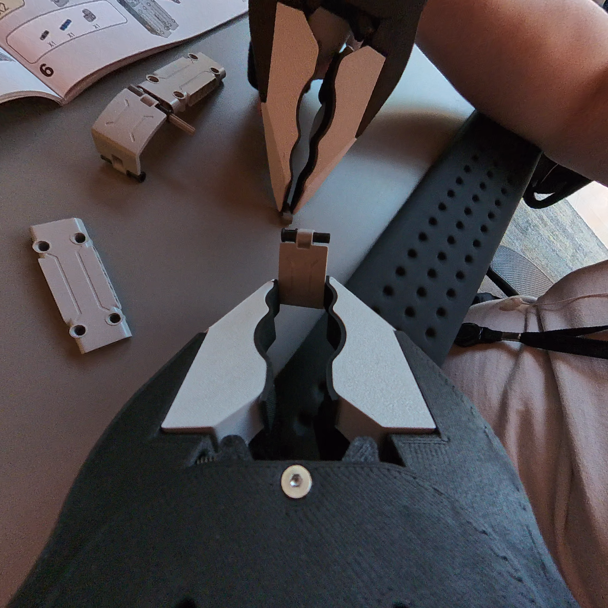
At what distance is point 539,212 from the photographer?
1.626 m

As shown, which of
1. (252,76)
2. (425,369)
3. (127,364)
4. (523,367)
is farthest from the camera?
(523,367)

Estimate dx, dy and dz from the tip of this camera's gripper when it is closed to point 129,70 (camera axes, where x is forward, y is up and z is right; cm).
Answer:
(2.1, 14.5, -11.8)

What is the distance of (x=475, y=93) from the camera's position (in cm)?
26.1

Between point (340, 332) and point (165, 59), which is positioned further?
point (165, 59)

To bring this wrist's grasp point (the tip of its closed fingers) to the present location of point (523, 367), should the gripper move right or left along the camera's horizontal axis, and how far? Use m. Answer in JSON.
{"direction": "right", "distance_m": 0.207}

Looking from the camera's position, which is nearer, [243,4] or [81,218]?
[81,218]

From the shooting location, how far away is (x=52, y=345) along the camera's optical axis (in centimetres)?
13.2

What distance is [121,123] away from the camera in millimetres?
142

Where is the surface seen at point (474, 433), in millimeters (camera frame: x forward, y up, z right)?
(62, -31, 41)

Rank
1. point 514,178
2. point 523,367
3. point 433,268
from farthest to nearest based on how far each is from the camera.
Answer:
point 514,178 > point 523,367 > point 433,268

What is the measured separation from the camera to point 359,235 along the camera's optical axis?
0.710ft

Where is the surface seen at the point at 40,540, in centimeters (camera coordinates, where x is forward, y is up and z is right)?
(11.8, -10.9, -12.2)

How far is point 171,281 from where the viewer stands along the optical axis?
6.23 inches

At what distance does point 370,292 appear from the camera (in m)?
0.186

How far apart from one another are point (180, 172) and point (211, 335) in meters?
0.138

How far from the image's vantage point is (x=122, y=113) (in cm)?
14.2

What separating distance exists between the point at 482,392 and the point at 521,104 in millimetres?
292

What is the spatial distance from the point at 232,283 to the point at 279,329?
0.044 meters

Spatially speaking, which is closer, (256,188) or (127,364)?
(127,364)

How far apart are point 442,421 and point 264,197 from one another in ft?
0.592

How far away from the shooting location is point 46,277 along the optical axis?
13.1cm

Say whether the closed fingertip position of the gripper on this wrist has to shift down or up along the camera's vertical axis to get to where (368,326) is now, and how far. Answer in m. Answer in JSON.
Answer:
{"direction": "down", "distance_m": 0.023}

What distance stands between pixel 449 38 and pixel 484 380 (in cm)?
31.4

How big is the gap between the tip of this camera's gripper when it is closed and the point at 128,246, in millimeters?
107

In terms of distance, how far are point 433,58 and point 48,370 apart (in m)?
0.388

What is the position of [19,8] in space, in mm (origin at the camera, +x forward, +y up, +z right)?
(149, 172, -166)
